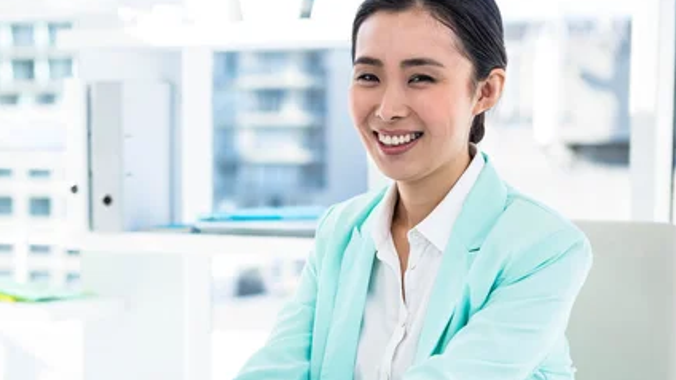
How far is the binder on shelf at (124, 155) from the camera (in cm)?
241.6
